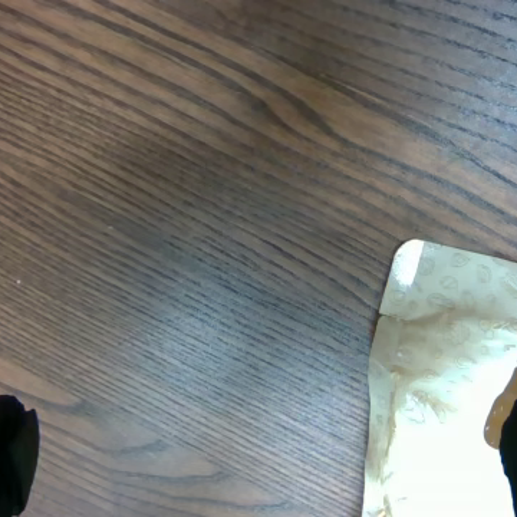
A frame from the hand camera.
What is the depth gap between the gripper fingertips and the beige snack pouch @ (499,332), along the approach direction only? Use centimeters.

6.0

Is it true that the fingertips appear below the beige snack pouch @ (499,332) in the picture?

yes

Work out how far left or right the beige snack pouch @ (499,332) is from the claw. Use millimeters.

right: 84

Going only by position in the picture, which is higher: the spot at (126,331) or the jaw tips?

the spot at (126,331)

